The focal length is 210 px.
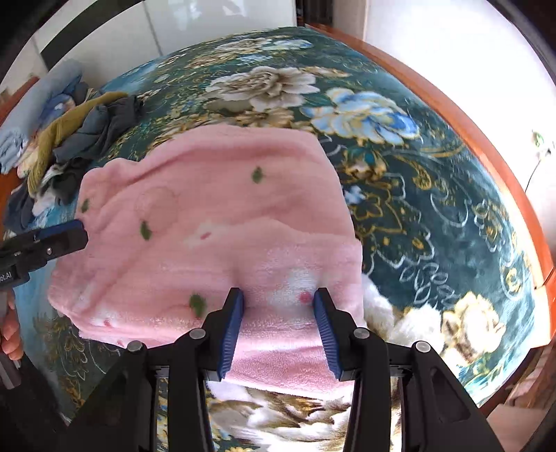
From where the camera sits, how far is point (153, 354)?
0.064m

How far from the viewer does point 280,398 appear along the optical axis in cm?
15.6

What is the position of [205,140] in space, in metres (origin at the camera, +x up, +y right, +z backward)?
(0.094, -0.069, -0.182)

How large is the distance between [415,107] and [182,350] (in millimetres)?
525

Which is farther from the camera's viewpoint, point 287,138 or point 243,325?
point 287,138

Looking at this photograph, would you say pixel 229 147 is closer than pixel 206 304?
No

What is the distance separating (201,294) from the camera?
13.4 cm

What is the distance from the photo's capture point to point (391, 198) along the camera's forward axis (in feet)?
0.747

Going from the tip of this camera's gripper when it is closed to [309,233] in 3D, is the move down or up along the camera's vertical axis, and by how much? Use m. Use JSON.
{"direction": "up", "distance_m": 0.040}

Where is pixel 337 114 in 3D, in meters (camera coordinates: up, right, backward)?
(0.217, 0.104, -0.315)

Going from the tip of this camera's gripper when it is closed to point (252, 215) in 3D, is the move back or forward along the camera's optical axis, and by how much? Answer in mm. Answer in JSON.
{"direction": "forward", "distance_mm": 30}

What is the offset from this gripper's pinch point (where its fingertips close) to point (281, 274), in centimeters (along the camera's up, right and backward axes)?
(1.4, 0.2, -0.5)

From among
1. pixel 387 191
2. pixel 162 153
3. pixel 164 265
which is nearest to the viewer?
pixel 164 265

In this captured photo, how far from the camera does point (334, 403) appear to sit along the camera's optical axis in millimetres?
149

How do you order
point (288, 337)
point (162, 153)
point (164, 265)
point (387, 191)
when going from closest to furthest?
point (288, 337) → point (164, 265) → point (162, 153) → point (387, 191)

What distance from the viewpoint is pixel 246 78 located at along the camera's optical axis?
0.423 metres

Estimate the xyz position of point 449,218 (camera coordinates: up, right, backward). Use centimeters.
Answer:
(2.6, 22.0, -20.6)

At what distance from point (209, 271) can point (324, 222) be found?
8.8 centimetres

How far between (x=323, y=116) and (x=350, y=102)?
0.273ft

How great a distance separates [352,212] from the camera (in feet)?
0.741

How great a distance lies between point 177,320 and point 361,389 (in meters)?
0.121

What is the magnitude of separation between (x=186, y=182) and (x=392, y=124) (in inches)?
13.29

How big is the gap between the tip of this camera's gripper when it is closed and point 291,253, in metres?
0.030

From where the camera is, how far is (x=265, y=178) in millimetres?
173

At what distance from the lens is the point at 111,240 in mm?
161

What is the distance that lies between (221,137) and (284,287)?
149 millimetres

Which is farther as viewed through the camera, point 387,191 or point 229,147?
point 387,191
